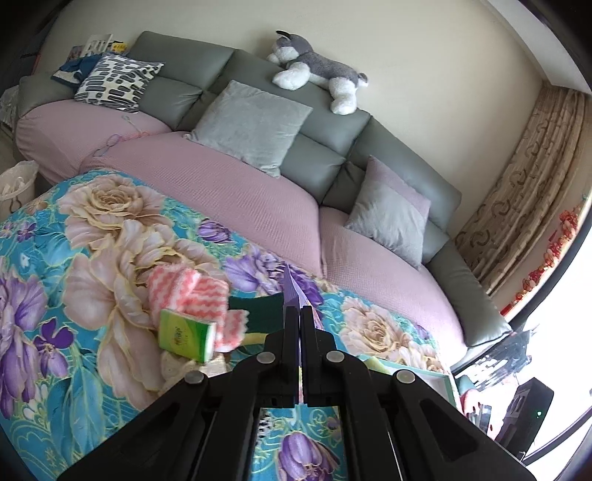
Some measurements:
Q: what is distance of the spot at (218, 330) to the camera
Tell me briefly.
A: The camera is 23.8 cm from the spot at (218, 330).
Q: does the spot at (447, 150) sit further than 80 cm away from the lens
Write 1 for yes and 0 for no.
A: 1
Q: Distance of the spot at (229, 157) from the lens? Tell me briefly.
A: Close to 73.5 cm.
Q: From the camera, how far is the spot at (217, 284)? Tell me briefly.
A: 30.2 cm from the camera.
